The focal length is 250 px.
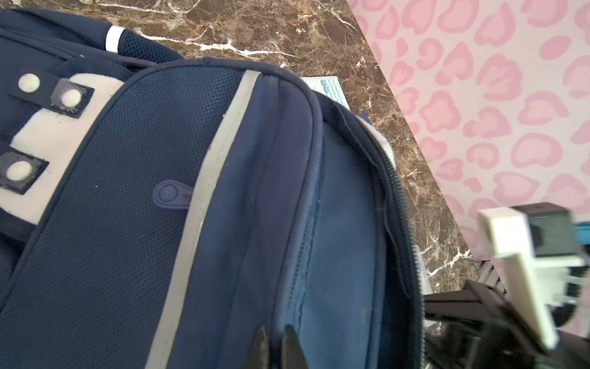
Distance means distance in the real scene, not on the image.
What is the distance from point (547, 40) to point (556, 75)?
6.0 centimetres

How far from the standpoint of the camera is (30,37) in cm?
18.1

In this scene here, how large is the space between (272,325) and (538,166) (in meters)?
0.69

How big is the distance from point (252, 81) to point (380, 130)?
18.64 inches

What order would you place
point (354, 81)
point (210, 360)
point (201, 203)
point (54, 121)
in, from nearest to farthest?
point (210, 360) → point (201, 203) → point (54, 121) → point (354, 81)

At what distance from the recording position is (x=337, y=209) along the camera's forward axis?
4.61 inches

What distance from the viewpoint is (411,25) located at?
633mm

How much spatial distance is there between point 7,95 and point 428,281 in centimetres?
60.1

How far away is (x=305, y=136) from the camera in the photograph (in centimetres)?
11.5

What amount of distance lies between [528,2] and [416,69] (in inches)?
7.88

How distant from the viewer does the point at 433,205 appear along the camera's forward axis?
597mm

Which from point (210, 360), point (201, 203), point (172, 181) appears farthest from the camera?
point (172, 181)

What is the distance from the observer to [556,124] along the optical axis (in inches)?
20.62

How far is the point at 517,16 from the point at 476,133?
0.21 metres

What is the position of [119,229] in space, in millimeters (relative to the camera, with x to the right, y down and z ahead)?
(-97, 23, 132)

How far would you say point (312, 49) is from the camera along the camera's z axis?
52.3cm

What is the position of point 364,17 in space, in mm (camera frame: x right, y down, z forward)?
(178, -407, 699)

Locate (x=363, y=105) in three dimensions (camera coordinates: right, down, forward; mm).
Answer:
(142, -155, 560)

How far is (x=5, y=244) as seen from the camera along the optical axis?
0.441ft

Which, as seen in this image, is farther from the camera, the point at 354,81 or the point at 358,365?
the point at 354,81

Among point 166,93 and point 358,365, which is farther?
point 166,93

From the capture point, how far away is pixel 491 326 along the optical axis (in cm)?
19.8
